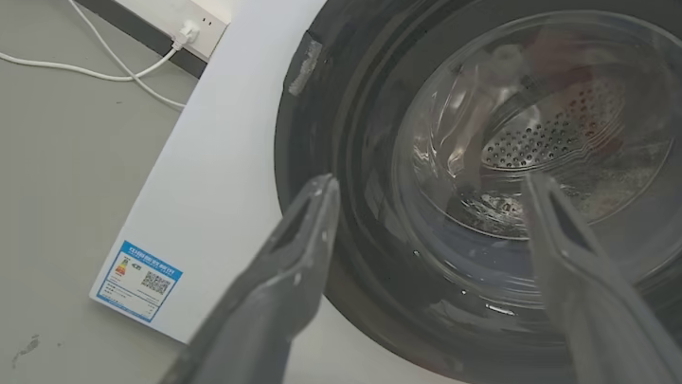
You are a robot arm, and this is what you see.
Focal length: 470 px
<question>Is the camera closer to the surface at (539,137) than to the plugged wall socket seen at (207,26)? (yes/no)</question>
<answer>Yes.</answer>
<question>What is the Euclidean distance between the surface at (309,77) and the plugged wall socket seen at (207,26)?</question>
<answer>82.9 centimeters.</answer>
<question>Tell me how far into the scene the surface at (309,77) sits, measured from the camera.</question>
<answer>36.7 centimeters.</answer>
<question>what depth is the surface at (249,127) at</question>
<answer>44.6 centimeters.</answer>
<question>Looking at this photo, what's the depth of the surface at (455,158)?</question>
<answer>46.2 centimeters.</answer>
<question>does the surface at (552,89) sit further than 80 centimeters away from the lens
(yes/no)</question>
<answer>No.</answer>
